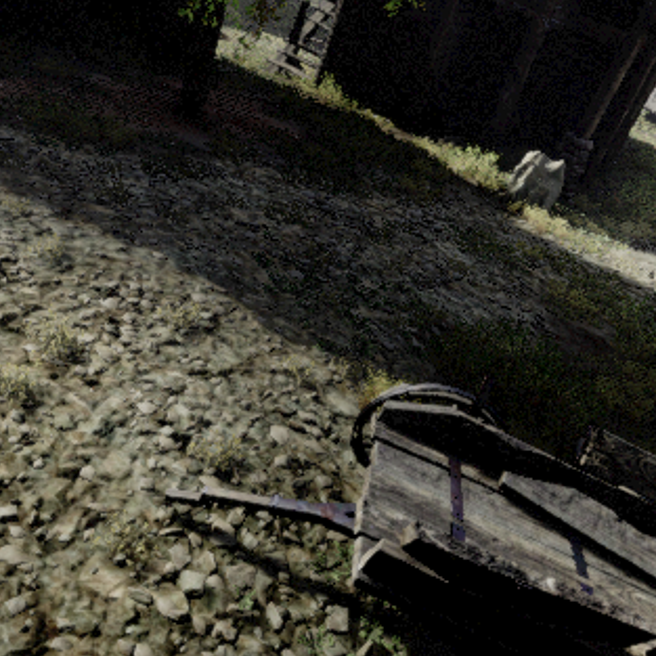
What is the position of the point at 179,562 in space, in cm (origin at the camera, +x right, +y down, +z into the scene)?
(-97, 150, 433)

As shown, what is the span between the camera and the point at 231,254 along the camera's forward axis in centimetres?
853

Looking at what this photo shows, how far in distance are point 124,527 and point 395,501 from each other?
1.76 metres

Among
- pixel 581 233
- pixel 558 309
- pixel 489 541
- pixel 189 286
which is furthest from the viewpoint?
pixel 581 233

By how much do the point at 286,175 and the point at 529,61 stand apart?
8260mm

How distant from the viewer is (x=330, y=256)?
31.5ft

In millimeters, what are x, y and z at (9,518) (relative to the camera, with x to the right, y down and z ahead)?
(-2000, 1186, 4121)

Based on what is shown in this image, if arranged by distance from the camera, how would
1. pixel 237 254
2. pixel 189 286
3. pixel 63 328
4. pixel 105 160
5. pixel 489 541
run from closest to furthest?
pixel 489 541 < pixel 63 328 < pixel 189 286 < pixel 237 254 < pixel 105 160

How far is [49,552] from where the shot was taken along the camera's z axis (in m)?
4.07

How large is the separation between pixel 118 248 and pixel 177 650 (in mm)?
4921

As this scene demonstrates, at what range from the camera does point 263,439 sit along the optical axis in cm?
572

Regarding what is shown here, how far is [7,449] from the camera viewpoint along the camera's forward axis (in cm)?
459

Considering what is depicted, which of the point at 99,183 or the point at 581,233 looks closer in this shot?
the point at 99,183

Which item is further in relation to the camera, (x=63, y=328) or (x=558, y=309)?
(x=558, y=309)

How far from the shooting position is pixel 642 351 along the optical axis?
1033cm

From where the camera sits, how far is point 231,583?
438 centimetres

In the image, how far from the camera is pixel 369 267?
963 cm

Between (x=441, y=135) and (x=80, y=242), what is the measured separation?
1366 cm

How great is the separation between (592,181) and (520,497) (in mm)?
17200

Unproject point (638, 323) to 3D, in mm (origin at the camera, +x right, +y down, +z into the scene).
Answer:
(4853, -97, 10978)

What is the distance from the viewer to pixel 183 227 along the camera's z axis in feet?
28.6

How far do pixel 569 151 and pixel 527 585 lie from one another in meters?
15.3
